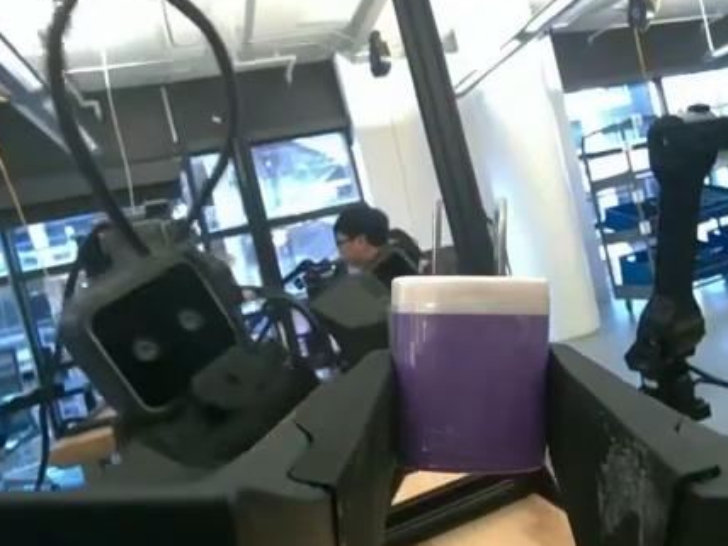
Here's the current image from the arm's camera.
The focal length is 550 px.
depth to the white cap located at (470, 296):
0.1 metres.
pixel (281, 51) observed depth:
4.4 metres.
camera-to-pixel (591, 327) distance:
4.1 metres.
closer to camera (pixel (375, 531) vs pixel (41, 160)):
Pixel (375, 531).
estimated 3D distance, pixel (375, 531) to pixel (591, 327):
4.4 metres.
